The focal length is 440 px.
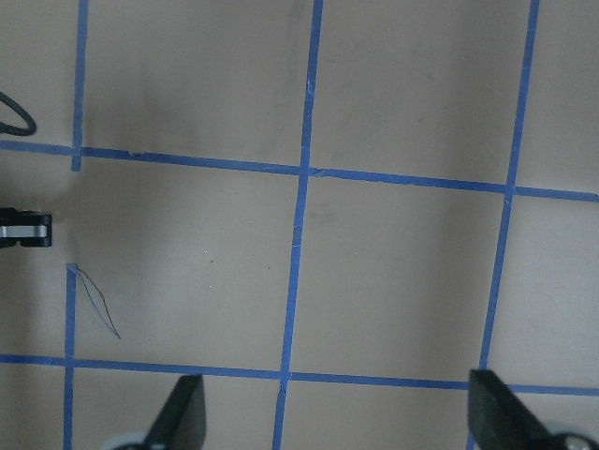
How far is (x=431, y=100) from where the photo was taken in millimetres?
481

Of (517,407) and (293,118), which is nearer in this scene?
(517,407)

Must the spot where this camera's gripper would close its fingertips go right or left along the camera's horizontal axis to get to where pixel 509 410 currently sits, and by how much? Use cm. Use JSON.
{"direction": "right", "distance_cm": 4.5}

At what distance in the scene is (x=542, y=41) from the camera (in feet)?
1.571

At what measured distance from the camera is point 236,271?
0.493m

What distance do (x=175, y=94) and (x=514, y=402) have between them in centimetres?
43.8

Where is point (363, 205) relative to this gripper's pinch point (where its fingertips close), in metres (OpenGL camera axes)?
(0.058, 0.079, -0.331)

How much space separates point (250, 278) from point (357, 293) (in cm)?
12.4

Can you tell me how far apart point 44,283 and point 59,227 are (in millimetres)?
66

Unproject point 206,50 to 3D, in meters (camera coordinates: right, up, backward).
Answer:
(-0.101, 0.185, -0.461)

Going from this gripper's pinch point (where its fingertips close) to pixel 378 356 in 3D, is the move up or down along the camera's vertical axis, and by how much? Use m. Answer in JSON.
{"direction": "down", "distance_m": 0.098}

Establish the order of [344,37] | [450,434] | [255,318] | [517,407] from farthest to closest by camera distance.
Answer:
[450,434] → [255,318] → [344,37] → [517,407]

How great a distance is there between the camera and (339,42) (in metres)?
0.467

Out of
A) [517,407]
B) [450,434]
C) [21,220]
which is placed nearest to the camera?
[517,407]

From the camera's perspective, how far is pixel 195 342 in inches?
19.72

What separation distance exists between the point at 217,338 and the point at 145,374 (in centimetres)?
9.3

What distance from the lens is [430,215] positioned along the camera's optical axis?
0.497 m

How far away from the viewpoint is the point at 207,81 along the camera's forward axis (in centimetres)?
46.5

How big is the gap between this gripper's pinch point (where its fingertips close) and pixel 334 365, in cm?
37.0

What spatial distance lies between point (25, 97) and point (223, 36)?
218 millimetres

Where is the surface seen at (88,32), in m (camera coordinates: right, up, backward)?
(-0.222, 0.201, -0.452)

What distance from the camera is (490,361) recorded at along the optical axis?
52.4 centimetres

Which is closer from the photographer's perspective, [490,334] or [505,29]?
[505,29]

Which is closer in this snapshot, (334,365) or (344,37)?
(344,37)

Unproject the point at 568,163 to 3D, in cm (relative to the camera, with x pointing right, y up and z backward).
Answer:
(30.7, 7.1, -49.8)

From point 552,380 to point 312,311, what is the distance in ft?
1.019

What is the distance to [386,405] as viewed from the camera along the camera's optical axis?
524 mm
